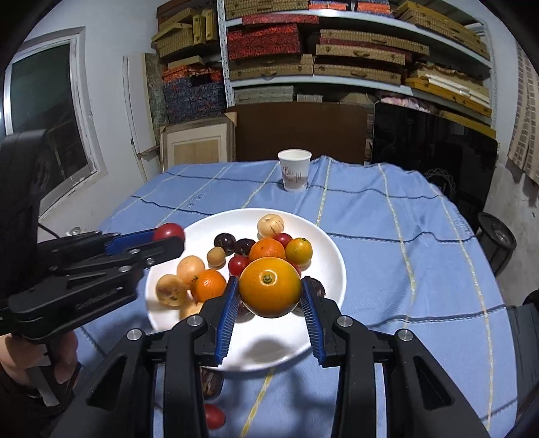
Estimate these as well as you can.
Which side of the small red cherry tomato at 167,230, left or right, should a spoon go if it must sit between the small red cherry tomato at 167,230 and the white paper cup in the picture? right
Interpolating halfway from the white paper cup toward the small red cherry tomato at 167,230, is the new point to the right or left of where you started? left
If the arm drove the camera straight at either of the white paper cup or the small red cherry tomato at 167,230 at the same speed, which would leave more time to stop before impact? the white paper cup
